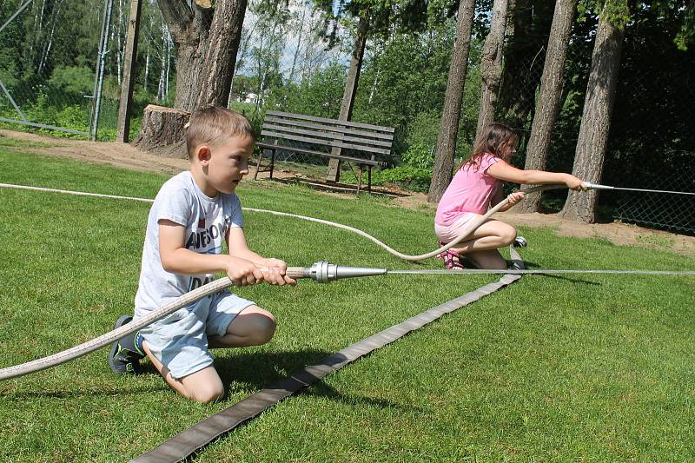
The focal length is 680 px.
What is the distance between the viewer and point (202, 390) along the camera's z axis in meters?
2.80

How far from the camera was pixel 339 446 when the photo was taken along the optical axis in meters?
2.53

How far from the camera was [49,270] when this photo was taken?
4387 millimetres

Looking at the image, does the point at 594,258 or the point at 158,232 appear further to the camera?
the point at 594,258

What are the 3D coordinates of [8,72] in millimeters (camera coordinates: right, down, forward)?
(-7158, -3355, 14391)

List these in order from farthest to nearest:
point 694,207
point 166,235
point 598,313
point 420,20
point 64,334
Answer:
point 420,20 > point 694,207 > point 598,313 > point 64,334 > point 166,235

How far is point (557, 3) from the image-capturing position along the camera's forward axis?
10.1m

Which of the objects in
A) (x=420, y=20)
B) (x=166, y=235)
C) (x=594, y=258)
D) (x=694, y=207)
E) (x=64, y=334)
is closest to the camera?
(x=166, y=235)

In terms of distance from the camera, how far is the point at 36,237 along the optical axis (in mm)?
5125

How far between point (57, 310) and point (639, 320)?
395 centimetres

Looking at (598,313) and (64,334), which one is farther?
(598,313)

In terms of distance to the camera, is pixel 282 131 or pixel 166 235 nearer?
pixel 166 235

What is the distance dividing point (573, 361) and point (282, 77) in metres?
22.5

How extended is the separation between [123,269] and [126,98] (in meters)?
9.17

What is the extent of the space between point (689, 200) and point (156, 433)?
1075 centimetres

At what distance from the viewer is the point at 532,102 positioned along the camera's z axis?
13656 mm

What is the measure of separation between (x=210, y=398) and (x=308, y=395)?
1.42 ft

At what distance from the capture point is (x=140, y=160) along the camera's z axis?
11.1m

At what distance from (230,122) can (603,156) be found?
834 centimetres

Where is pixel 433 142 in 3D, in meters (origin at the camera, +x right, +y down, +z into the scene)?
(2.32, -2.42, 18.47)

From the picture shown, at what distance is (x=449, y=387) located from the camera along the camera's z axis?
3232 millimetres

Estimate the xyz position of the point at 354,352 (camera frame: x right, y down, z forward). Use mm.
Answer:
(34, 629, 3553)

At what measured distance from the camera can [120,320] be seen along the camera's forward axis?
3188mm
